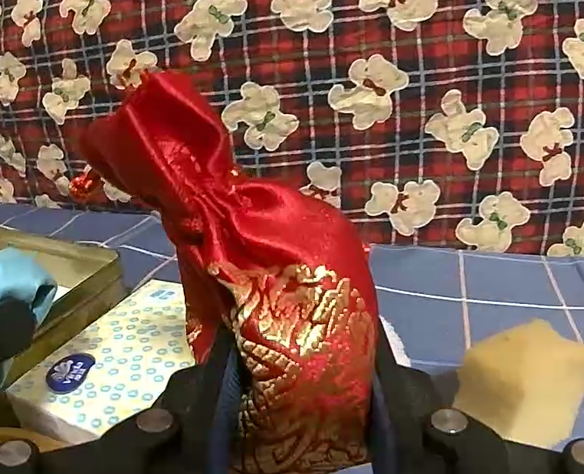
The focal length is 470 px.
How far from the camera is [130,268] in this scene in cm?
41.3

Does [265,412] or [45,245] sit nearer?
[265,412]

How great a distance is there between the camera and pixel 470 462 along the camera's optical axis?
0.210 feet

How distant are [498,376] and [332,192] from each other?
317 mm

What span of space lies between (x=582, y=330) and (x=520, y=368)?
177mm

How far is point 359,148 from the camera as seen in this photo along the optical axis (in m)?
0.450

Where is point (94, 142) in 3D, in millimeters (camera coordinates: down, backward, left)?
(-21, -99, 45)

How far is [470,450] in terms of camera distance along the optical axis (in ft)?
0.220

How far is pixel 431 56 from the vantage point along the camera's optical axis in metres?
0.396

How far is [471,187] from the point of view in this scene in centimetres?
44.4

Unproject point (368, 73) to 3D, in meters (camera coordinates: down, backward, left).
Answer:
(-0.151, -0.416, -0.071)

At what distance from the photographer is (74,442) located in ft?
0.551

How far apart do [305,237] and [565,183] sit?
42.4 centimetres

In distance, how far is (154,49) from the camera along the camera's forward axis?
0.443 metres

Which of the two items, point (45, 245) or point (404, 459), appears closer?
point (404, 459)

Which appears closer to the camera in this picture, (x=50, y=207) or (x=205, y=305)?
(x=205, y=305)

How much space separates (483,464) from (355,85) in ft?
1.320

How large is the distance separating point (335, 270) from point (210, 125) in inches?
1.48

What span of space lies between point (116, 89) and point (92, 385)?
381 mm

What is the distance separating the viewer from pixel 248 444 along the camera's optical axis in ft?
0.307

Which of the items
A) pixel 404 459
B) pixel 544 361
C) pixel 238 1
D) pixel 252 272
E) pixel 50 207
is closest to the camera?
pixel 404 459

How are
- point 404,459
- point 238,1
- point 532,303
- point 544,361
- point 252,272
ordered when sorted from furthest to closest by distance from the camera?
point 238,1 > point 532,303 > point 544,361 > point 252,272 > point 404,459

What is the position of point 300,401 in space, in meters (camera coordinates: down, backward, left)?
(0.031, -0.085, -0.002)
